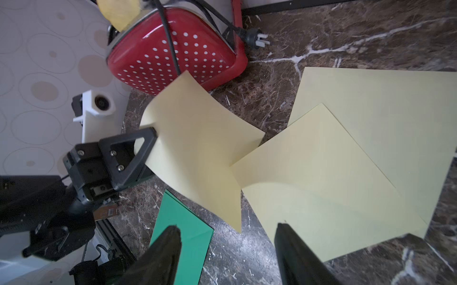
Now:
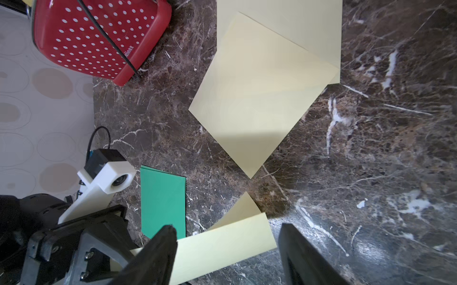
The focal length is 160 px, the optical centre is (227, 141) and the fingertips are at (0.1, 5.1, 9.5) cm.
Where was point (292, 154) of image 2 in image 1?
[345, 276]
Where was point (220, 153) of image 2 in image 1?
[260, 229]
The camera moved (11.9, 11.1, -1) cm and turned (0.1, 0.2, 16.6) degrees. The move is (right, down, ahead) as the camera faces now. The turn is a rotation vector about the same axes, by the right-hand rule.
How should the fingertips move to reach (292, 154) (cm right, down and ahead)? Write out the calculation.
In image 1: (345, 276)
Lens distortion: small
With the camera's turn undone = (345, 276) rotated by (-0.1, -0.2, -16.6) degrees = (378, 237)
Disparity in x = 378 - 292 = 86 px
Pixels from centre = 378 - 227 = 151 px
Depth = (focal length * move right - pixels from centre * move ahead) / disparity = (160 * 11.9 - 151 * (-1)) / 86 = (1904 - (-151)) / 86 = 2055 / 86 = 23.9 cm
Right of the camera: about 9.7 cm
Down from the camera: about 1.7 cm
Offset = (right, down, depth) - fingertips = (9.7, 1.7, 23.9) - (0.1, 5.1, 9.5) = (9.6, -3.4, 14.4) cm
Between the fingers? no
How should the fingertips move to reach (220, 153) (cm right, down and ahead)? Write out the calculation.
In image 1: (260, 229)
Lens distortion: small
With the camera's turn undone = (260, 229) rotated by (-0.1, -0.2, -16.6) degrees = (283, 216)
Disparity in x = 283 - 220 = 63 px
Pixels from centre = 283 - 227 = 56 px
Depth = (focal length * move right - pixels from centre * move ahead) / disparity = (160 * 11.9 - 56 * (-1)) / 63 = (1904 - (-56)) / 63 = 1960 / 63 = 31.1 cm
Right of the camera = (x - centre x) * depth / focal length = (220 - 227) * 31.1 / 160 = -1.4 cm
Down from the camera = (y - centre y) * depth / focal length = (153 - 141) * 31.1 / 160 = 2.3 cm
Offset = (right, down, depth) - fingertips = (-1.4, 2.3, 31.1) - (0.1, 5.1, 9.5) = (-1.5, -2.8, 21.6) cm
Between the fingers? no
